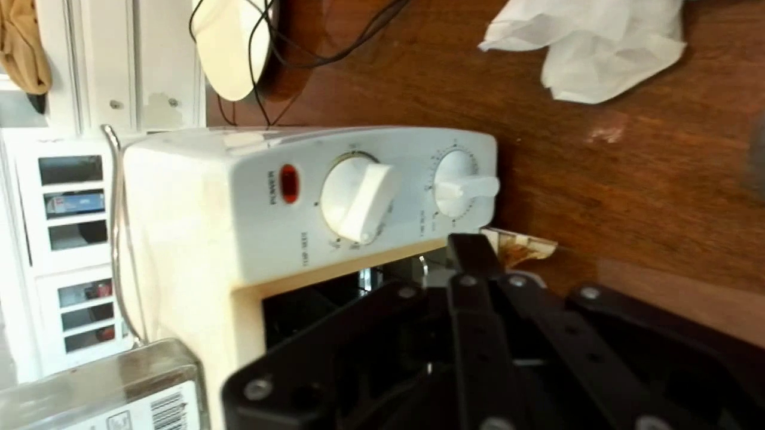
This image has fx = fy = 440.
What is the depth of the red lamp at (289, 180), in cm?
18.1
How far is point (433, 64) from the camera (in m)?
0.34
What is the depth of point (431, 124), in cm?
35.0
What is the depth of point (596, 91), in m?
0.24
